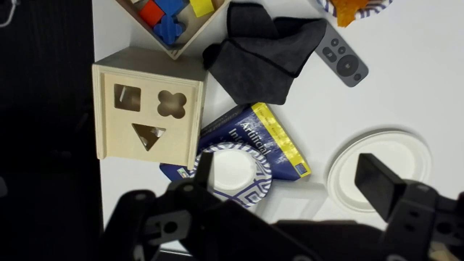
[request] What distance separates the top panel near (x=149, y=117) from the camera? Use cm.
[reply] Approx. 37.4 cm
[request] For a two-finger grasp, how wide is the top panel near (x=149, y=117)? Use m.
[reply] Approx. 0.129 m
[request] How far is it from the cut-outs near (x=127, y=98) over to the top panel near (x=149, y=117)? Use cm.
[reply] Approx. 5.6 cm
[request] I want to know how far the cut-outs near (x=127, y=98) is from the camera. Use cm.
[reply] Approx. 39.9 cm
